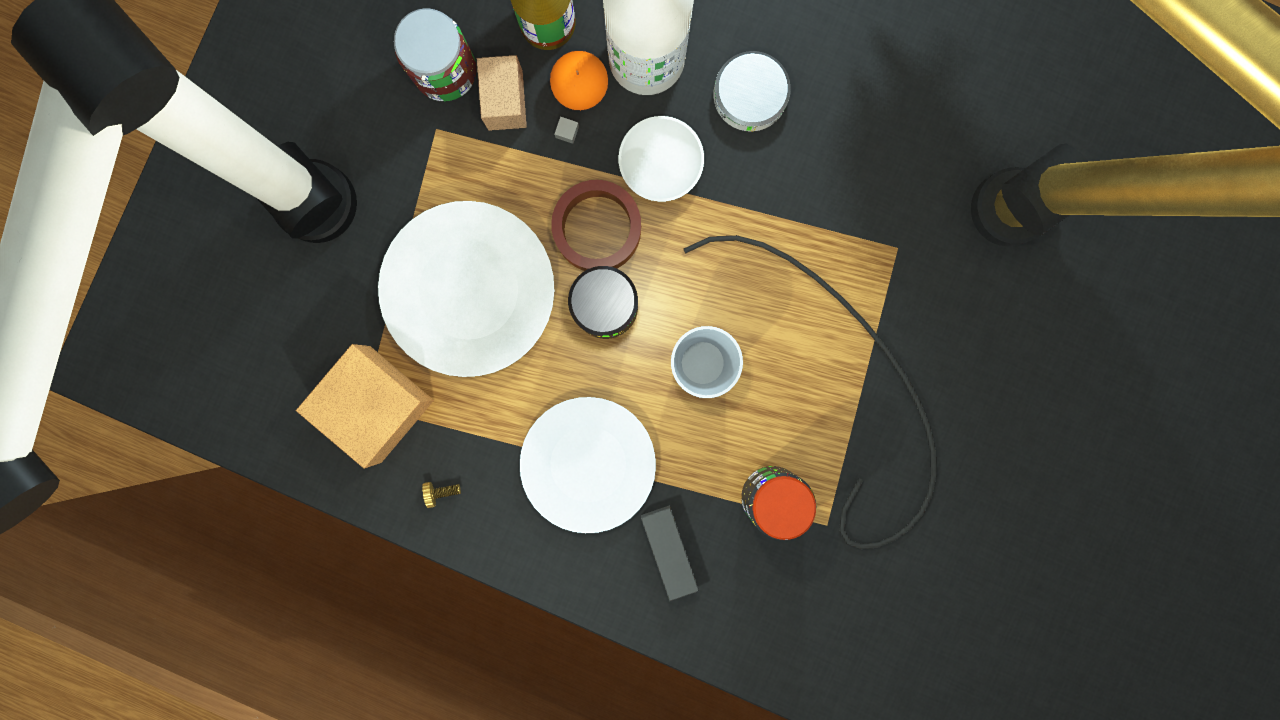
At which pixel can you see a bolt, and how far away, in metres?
[438,493], 1.326 metres

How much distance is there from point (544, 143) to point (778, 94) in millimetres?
271

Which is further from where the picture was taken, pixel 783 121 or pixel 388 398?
pixel 783 121

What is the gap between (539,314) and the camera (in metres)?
1.331

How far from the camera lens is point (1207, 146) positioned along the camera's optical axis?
1352mm

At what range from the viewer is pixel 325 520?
6.844ft

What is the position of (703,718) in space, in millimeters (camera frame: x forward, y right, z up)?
(1888, 102, -574)

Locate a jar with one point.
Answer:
(435, 54)

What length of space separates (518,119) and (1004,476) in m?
0.682

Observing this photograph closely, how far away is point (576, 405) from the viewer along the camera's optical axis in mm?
1334

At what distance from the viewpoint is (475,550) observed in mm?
1345

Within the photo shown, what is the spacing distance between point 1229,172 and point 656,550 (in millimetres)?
707

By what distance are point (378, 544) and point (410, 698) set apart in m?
0.716

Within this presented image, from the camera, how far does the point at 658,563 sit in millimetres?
1318

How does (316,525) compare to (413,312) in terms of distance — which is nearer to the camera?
(413,312)

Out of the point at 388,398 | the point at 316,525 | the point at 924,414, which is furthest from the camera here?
the point at 316,525

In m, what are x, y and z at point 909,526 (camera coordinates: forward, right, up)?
(1.340, 0.306, -0.189)

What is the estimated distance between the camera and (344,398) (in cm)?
126.0

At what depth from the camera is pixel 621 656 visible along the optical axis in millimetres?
2055
